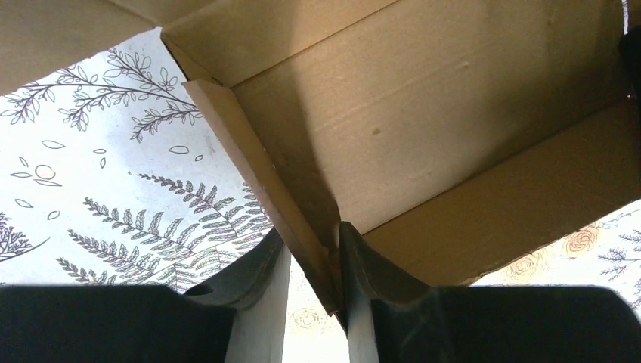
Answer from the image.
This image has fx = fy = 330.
Input: is the gripper right of the box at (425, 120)
Output: no
Input: How much does the wrist need to advance for the fingertips to be even with the box?
Output: approx. 41 mm
